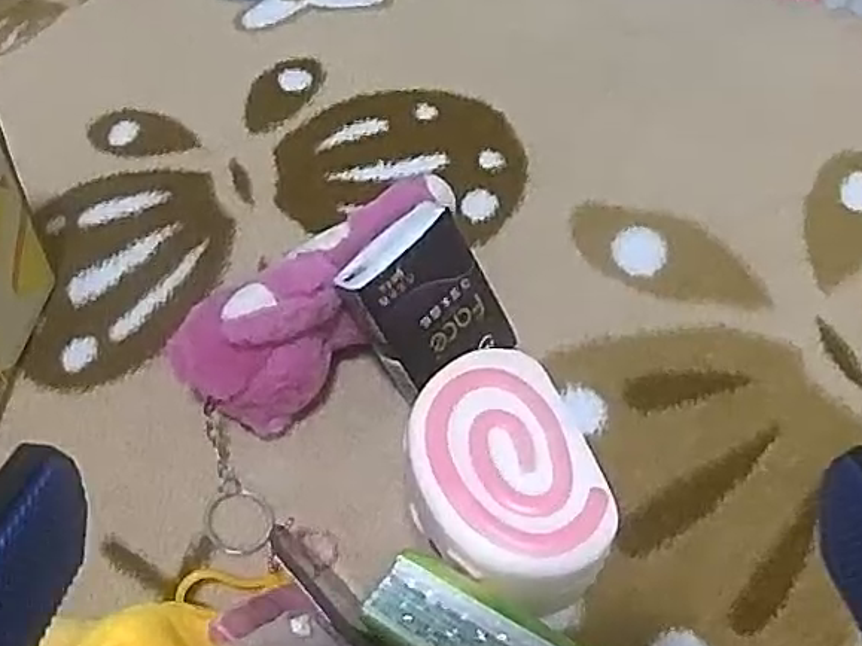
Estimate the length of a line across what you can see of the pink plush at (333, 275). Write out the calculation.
True size ≈ 11.1 cm
Opposite edges: (207, 402), (426, 183)
Size in the image = √((426 - 207)² + (402 - 183)²) = 310 px
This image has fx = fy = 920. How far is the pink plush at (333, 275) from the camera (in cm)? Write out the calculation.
Depth = focal length × true size / size in the image = 920 × 11.1 / 310 = 32.9 cm
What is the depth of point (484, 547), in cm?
24.7
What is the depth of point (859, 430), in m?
0.323
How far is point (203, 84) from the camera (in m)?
0.467
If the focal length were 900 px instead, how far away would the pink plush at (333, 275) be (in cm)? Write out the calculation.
Depth = focal length × true size / size in the image = 900 × 11.1 / 310 = 32.2 cm
